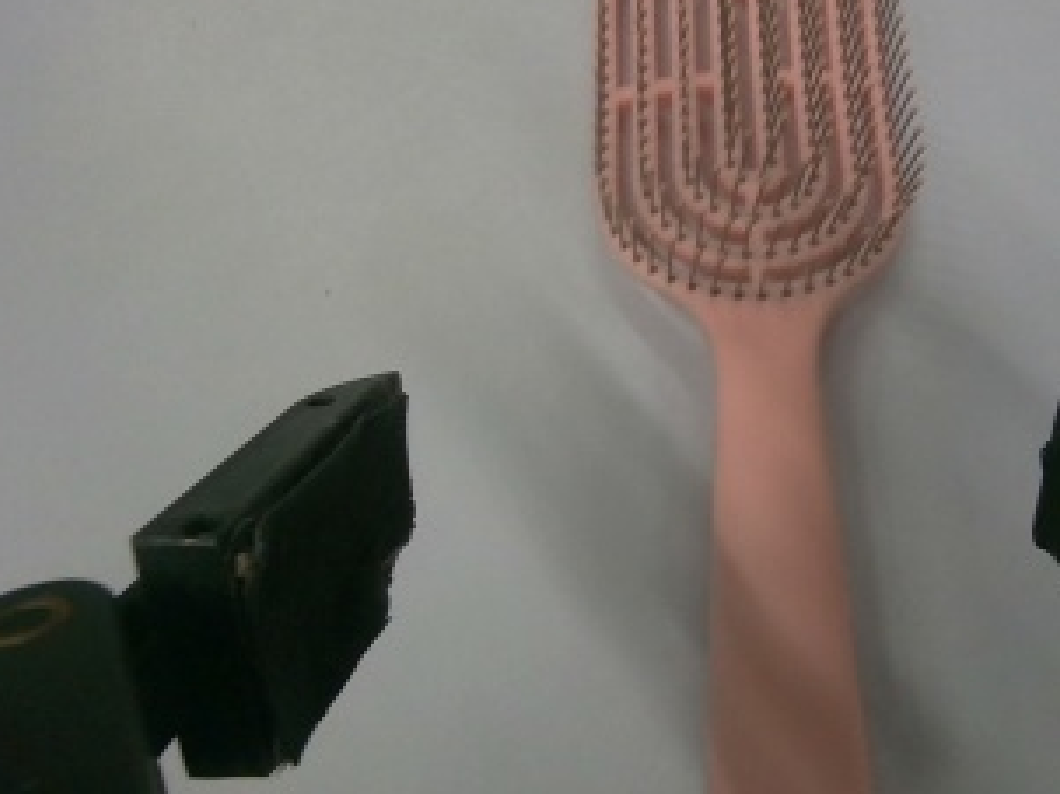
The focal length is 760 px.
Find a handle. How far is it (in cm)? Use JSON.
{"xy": [788, 743], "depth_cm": 12.9}
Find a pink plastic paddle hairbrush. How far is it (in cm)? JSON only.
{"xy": [757, 138], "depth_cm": 17.4}
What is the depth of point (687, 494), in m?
0.16
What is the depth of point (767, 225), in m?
0.16
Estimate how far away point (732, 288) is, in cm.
15.6
